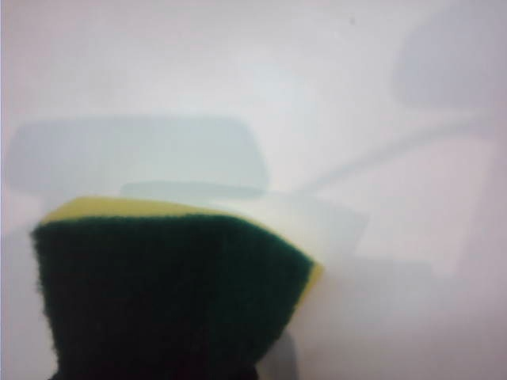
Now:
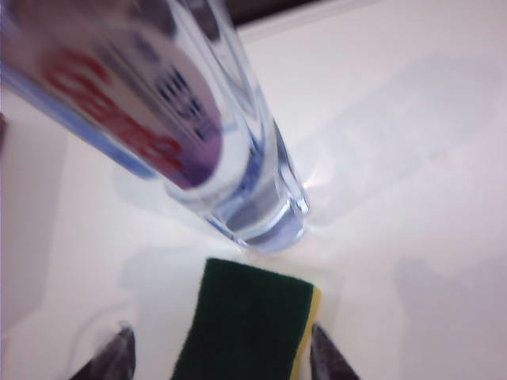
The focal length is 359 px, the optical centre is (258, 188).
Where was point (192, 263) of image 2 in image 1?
out of view
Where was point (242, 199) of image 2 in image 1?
out of view
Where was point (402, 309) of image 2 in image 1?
out of view
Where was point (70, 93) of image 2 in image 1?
out of view
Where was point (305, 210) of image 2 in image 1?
out of view
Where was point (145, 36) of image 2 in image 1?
out of view
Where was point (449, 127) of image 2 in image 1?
out of view
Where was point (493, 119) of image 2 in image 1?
out of view
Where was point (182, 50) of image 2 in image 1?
out of view
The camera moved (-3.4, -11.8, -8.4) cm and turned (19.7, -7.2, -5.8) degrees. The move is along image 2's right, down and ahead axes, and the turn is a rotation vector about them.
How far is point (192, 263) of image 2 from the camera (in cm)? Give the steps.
Match in image 1: out of view, so can't triangulate
Depth by eye ≈ 26.0 cm
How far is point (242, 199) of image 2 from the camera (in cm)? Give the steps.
Match in image 1: out of view, so can't triangulate
Depth by eye ≈ 15.9 cm
